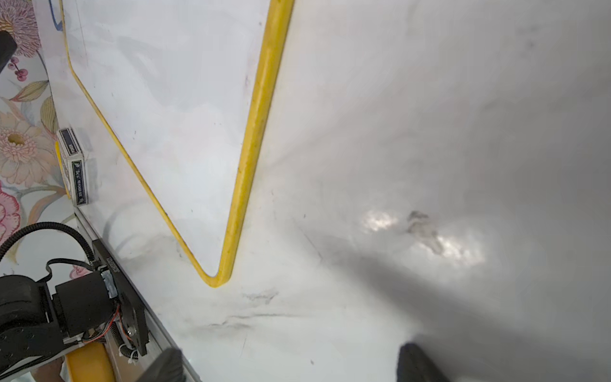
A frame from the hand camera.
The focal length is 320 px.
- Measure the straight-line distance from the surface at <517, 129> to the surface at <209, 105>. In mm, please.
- 121 millimetres
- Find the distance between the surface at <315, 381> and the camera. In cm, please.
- 13.5 centimetres
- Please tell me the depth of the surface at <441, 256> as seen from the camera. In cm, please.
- 8.4 centimetres
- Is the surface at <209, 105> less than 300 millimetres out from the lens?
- yes
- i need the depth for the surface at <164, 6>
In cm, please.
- 15.8 centimetres
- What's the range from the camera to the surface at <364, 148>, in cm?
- 9.2 centimetres
